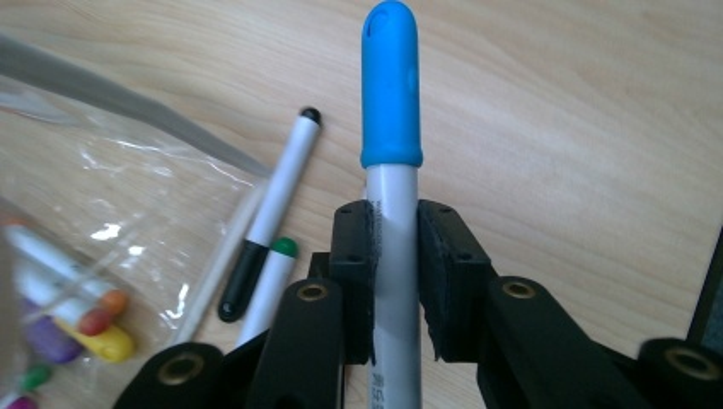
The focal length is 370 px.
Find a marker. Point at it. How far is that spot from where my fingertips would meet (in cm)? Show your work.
Where the fingertips would meet: pixel (390, 226), depth ≈ 11.2 cm
Marker: pixel (307, 126), depth ≈ 22.6 cm
Forward = object depth − fingertip depth = 22.6 − 11.2 = 11.4 cm
Right of the fingertips ≈ -4.1 cm
Down from the fingertips ≈ -5.4 cm
Distance = √(forward² + right² + down²) = √(11.4² + (-4.1)² + (-5.4)²) = 13.3 cm
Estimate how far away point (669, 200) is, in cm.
21.3
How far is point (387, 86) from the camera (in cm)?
10.4
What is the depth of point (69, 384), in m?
0.217
